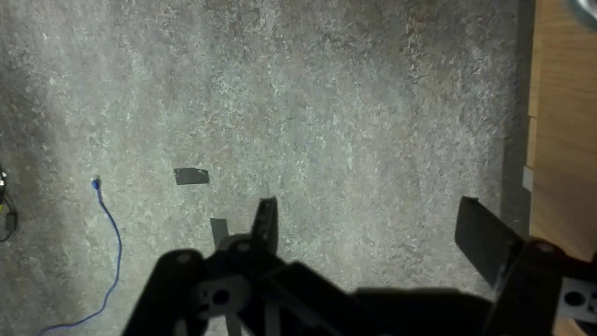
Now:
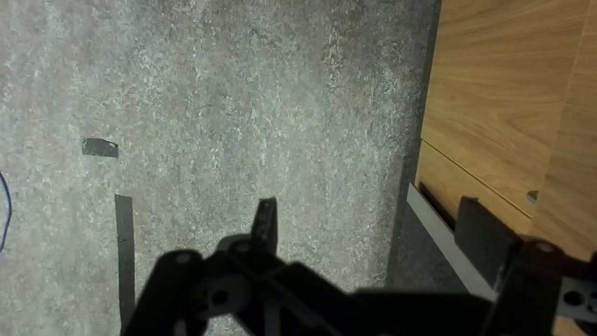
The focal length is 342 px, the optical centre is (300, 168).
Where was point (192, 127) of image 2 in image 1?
[276, 142]
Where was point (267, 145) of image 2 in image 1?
[352, 149]
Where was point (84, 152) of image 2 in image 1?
[178, 182]
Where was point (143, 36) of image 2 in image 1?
[219, 63]
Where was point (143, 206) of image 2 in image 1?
[238, 226]
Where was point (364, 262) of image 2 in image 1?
hidden
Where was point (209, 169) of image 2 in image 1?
[297, 182]
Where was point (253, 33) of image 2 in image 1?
[326, 39]
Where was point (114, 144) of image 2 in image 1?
[205, 171]
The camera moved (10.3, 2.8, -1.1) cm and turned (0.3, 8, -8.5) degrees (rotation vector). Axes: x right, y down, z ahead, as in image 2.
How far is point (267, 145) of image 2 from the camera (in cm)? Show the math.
Same point in image 1: (352, 149)
Lens distortion: small
Corrected for the turn = (352, 149) rotated by (-0.3, -8, 8.5) degrees = (306, 155)
Disparity in x = 306 - 267 = 39 px
Pixels from centre = 306 - 300 = 6 px
Depth = (focal length * move right - pixels from centre * move ahead) / disparity = (342 * 10.3 - 6 * (-1.1)) / 39 = (3522.6 - (-6.6)) / 39 = 3529.2 / 39 = 90.5 cm
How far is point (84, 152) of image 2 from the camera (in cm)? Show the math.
Same point in image 1: (178, 182)
Lens distortion: small
Corrected for the turn = (178, 182) rotated by (-0.3, -8, 8.5) degrees = (120, 162)
Disparity in x = 120 - 84 = 36 px
Pixels from centre = 120 - 300 = -180 px
Depth = (focal length * move right - pixels from centre * move ahead) / disparity = (342 * 10.3 - (-180) * (-1.1)) / 36 = (3522.6 - 198) / 36 = 3324.6 / 36 = 92.3 cm
